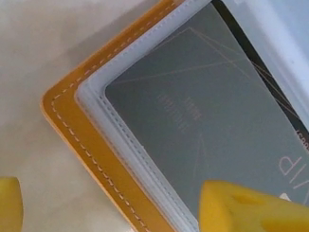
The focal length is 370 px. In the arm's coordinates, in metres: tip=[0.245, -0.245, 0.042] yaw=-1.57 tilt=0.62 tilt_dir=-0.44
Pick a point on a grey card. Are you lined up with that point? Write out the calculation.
Grey card: at (218, 106)
Where the gripper would land if it went straight down: (85, 175)
Error right in the image ≈ 0.044 m
Error up in the image ≈ 0.022 m
Image right, in the arm's axes = (cos(yaw), sin(yaw)) = (cos(-1.57), sin(-1.57)) = (0.001, -1.000)
Image up, in the arm's axes = (-sin(yaw), cos(yaw)) = (1.000, 0.001)
Move = error right × image right + error up × image up = 0.044 × (0.001, -1.000) + 0.022 × (1.000, 0.001) = (0.022, -0.044) m
Goal = tip + move = (0.245, -0.245) + (0.022, -0.044) = (0.267, -0.289) m
Distance to move = √(0.022² + (-0.044)²) = 0.049 m
Lined up (within 0.02 m)? 0.049 ≥ 0.02, so no
